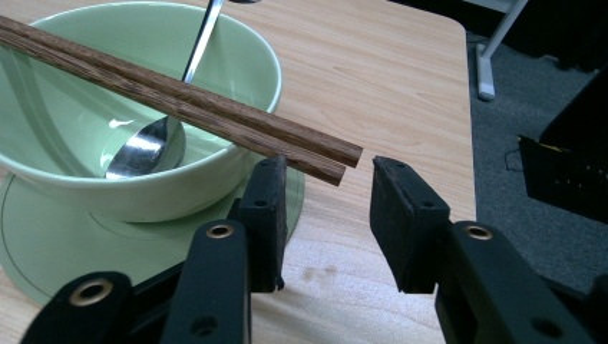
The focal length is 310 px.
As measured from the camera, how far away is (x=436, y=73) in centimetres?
28.8

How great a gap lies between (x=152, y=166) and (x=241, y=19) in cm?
21.6

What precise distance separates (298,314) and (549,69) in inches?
81.20

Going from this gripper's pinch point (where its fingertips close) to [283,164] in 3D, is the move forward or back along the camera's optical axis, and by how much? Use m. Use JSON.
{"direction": "back", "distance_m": 0.018}

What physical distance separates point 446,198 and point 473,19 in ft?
6.372

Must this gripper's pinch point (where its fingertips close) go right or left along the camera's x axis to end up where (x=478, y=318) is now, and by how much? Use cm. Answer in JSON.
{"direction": "right", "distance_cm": 2.3}

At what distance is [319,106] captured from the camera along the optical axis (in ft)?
0.778

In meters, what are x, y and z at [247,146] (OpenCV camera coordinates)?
(-0.019, -0.009, 0.106)

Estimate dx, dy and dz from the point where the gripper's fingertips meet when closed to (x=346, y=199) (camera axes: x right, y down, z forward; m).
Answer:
(0.017, 0.008, 0.076)

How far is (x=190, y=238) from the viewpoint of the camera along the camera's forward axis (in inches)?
6.10

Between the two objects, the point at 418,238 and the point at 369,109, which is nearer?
the point at 418,238

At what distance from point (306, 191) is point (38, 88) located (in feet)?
0.463

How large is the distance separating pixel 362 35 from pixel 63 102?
262mm

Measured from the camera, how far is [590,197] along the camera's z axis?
1061 millimetres

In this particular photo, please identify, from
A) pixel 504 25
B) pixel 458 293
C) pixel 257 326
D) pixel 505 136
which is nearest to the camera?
pixel 458 293

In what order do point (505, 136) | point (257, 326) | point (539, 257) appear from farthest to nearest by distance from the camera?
point (505, 136) > point (539, 257) > point (257, 326)

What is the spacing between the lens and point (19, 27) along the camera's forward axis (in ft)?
0.435

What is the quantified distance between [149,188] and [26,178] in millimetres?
39

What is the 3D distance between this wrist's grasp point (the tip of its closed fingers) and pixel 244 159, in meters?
0.039

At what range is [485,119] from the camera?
4.205 ft

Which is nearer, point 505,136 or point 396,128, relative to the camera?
point 396,128

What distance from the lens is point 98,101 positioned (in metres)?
0.168

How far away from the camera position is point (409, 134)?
23.2cm

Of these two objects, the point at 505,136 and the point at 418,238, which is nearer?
the point at 418,238

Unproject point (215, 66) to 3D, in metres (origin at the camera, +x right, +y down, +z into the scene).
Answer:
(-0.051, -0.062, 0.181)

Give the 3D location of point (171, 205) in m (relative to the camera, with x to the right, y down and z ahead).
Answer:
(-0.051, 0.013, 0.120)

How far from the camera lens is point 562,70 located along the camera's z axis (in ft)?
5.368
